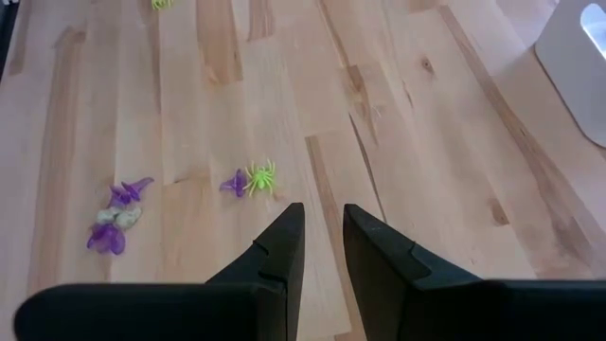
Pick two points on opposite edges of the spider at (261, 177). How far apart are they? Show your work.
Physical span ≈ 2.1 cm
Endpoints: (248, 177), (272, 178)
Span in the image = sqrt((272 - 248)^2 + (178 - 177)^2) = 24 px
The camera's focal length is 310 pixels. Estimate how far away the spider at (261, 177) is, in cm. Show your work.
Depth = focal length * physical span / span in the image = 310 * 2.1 / 24 = 27.1 cm
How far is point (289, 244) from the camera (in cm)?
7.4
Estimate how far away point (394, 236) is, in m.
0.08
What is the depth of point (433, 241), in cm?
22.4
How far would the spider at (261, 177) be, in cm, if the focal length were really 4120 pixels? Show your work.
Depth = focal length * physical span / span in the image = 4120 * 2.1 / 24 = 360.5 cm
